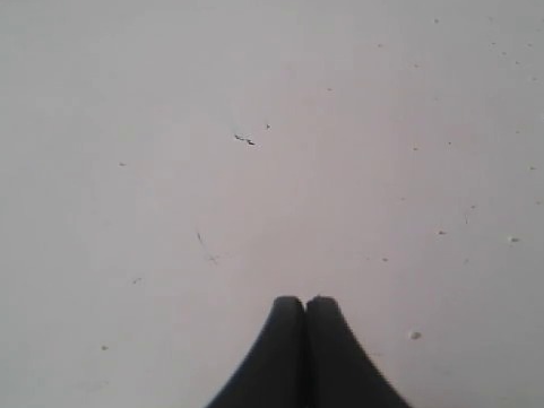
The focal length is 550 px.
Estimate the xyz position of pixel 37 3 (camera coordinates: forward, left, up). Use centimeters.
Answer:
(43.0, 17.7, 15.2)

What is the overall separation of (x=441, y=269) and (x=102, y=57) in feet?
0.86

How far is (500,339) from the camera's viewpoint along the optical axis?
23.2 centimetres

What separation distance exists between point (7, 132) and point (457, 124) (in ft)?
0.86

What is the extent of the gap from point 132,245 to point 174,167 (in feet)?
0.17

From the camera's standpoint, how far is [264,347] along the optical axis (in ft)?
0.31

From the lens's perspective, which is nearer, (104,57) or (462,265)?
(462,265)

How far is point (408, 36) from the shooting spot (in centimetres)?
36.8

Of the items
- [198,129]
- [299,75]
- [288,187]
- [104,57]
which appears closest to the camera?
[288,187]

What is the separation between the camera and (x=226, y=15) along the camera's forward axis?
1.314 feet

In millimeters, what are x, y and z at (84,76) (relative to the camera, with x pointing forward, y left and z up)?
(367, 121, 83)

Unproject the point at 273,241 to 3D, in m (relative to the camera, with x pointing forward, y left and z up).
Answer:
(0.272, -0.001, -0.018)

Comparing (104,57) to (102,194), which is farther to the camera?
(104,57)

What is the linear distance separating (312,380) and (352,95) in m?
0.27

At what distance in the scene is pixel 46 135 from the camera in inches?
13.15

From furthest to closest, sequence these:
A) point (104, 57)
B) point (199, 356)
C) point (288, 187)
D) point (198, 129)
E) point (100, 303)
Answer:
point (104, 57) > point (198, 129) > point (288, 187) > point (100, 303) > point (199, 356)

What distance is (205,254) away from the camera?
27.1 cm

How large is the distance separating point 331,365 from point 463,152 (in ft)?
0.78

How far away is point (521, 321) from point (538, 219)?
0.06m

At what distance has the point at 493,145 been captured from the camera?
30.0 cm

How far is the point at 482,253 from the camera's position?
25.8 centimetres

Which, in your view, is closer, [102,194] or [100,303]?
[100,303]

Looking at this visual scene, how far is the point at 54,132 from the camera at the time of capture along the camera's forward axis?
335mm
